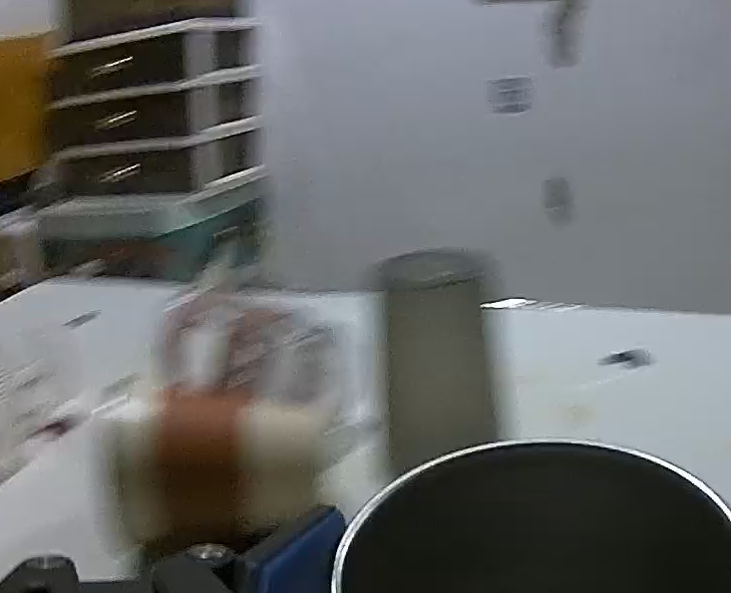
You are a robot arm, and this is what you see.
Point (210, 185) and point (600, 329): which of them is farther from the lens?

point (210, 185)

is point (359, 372) further away than 10 in from cam
Answer yes or no.

yes

Between point (700, 192) and point (268, 87), which is at greater depth?

point (268, 87)

